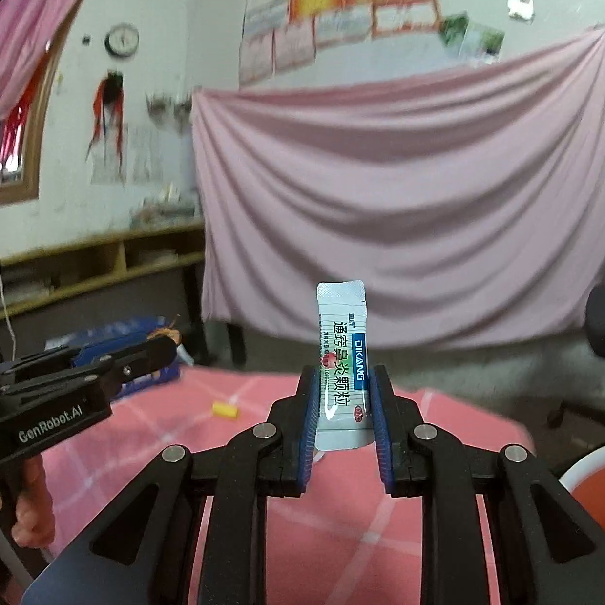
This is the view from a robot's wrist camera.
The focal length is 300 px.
(1) How broad is the white sachet at pixel column 343, row 361?
Solution: The real width of the white sachet at pixel column 343, row 361 is roughly 0.8 inches.
(2) So how far away from us is the white sachet at pixel column 343, row 361 in this picture?
Solution: The range from the camera to the white sachet at pixel column 343, row 361 is 4.9 inches.
(3) I'm wondering how far the white sachet at pixel column 343, row 361 is from the yellow cylinder at pixel column 225, row 409.
Solution: Going straight from the yellow cylinder at pixel column 225, row 409 to the white sachet at pixel column 343, row 361 covers 9.0 inches.
